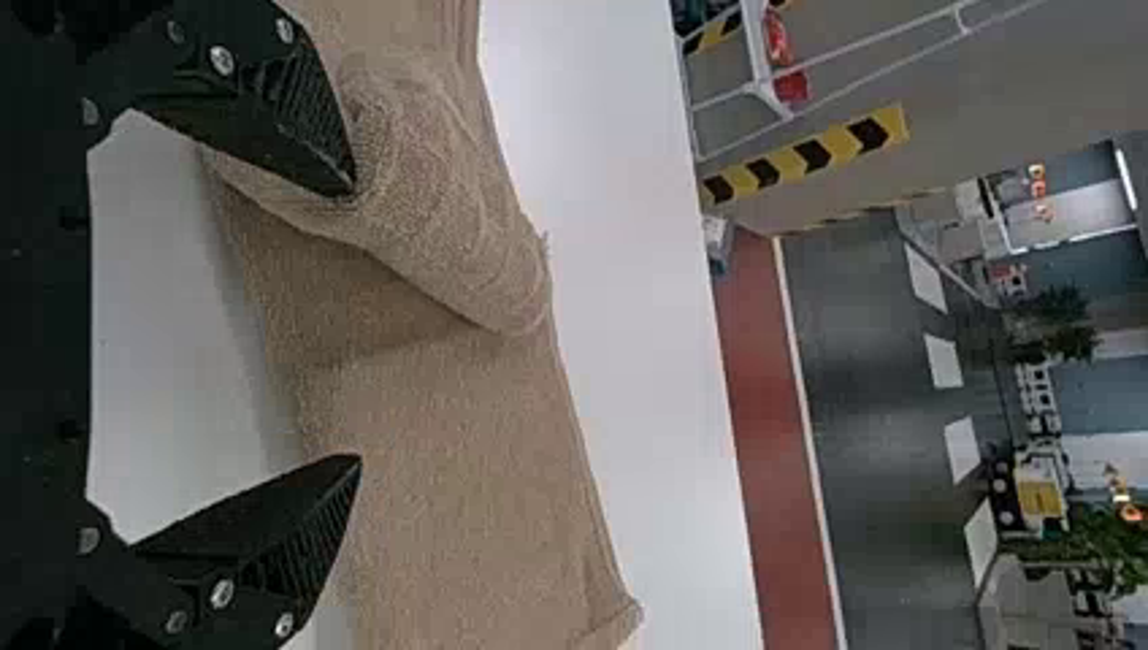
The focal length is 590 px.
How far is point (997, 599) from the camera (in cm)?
551.1
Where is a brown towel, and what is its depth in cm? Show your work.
Position in the image: (431, 361)
Endpoints: (277, 375), (548, 299)
Apparent size = sqrt((548 - 277)^2 + (375 - 299)^2) = 281 px
Physical size ≈ 14.5 cm
Distance from the camera = focal length * physical size / apparent size = 590 * 14.5 / 281 = 30.4 cm
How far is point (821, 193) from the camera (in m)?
2.436
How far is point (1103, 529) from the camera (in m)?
6.728
